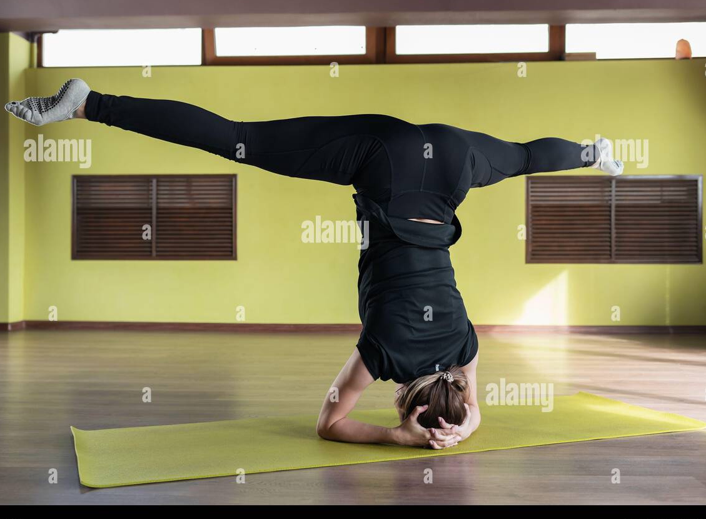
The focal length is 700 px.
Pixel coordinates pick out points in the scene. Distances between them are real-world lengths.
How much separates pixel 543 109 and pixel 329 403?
17.1 ft

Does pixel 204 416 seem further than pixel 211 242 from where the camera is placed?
No

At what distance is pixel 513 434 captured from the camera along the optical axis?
2855 millimetres

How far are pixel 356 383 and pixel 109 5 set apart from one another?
4070 millimetres

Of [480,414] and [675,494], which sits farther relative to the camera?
[480,414]

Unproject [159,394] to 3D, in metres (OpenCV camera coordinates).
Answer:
(-1.05, 0.73, 3.79)

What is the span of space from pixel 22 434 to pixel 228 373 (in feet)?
5.74

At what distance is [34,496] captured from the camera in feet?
6.77

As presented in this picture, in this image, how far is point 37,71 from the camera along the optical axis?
7188 millimetres

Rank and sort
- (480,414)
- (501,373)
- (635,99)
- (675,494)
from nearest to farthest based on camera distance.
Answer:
1. (675,494)
2. (480,414)
3. (501,373)
4. (635,99)

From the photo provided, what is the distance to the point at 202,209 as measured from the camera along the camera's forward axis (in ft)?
23.5

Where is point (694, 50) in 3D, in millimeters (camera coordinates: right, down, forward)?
(3371, -2066, 7056)

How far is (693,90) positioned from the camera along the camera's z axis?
6991mm

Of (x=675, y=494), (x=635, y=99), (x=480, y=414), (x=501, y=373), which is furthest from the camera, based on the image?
(x=635, y=99)

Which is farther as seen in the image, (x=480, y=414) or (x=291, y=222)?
(x=291, y=222)

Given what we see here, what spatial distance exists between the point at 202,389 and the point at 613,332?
14.9 ft

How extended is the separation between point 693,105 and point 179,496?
6641 mm

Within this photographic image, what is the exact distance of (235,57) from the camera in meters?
7.21

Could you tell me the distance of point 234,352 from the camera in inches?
217

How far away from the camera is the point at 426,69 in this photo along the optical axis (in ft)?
23.3

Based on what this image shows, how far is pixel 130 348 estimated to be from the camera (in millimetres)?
5746

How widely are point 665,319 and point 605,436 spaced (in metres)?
4.66

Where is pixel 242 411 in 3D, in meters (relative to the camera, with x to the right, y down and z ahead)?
(-0.53, 0.73, 3.36)
